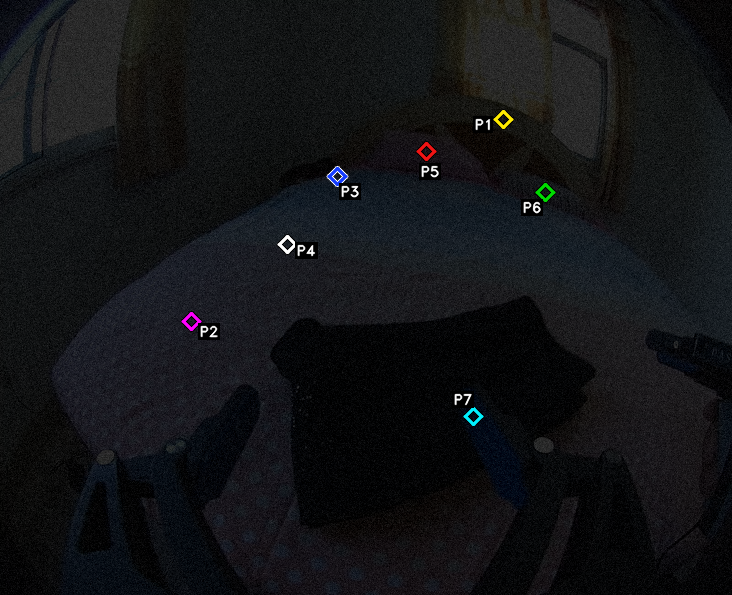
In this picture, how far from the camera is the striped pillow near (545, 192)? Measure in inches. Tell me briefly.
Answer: About 47.1 inches from the camera.
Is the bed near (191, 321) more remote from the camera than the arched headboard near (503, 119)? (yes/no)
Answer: no
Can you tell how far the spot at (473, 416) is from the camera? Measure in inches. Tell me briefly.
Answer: Estimated at 3.7 inches.
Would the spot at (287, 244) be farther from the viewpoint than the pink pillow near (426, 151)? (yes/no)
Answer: no
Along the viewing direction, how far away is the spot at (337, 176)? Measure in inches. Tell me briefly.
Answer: Depth: 43.0 inches.
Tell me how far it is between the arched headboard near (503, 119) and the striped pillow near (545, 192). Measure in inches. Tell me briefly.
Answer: Roughly 22.0 inches.
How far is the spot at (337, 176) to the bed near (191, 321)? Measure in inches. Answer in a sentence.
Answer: It's about 39.1 inches.
